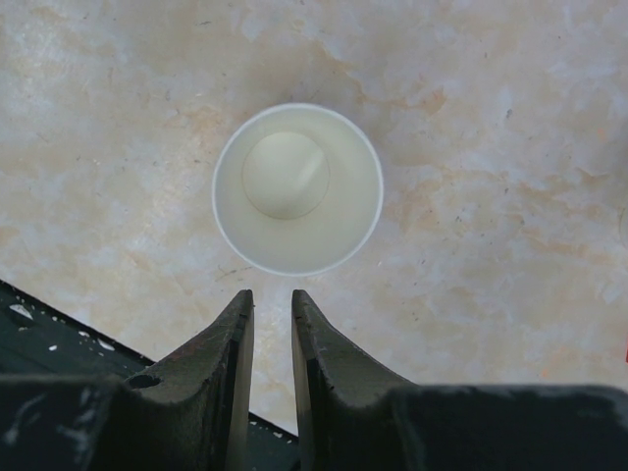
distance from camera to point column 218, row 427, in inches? 2in
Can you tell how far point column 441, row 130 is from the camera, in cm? 31cm
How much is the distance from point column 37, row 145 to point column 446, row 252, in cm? 31cm
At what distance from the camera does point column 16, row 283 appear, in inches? 12in
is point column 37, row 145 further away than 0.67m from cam No
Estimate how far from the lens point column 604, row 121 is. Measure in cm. 33cm
